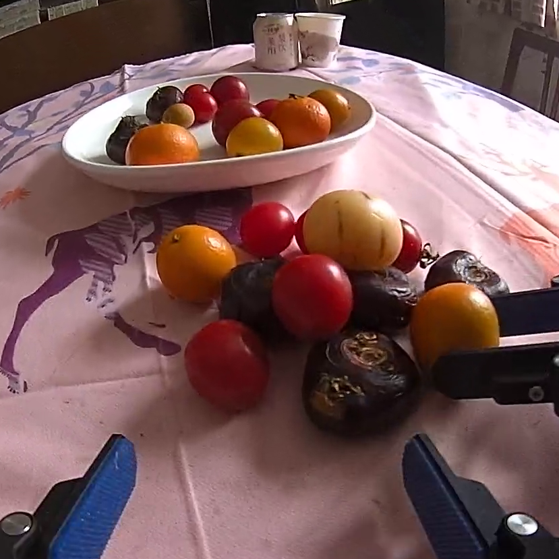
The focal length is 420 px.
Scanning this image right to left, as in Arabic, would you reach the orange located at (193, 259) before or after the centre?

After.

If the yellow fruit located at (350, 226) tows the orange located at (193, 259) behind it, which way is the pair heading in the image, right or left?

Right.

Suppose someone insists the yellow fruit located at (350, 226) is not closer to the camera than the paper cup. Are they right or wrong?

Wrong.

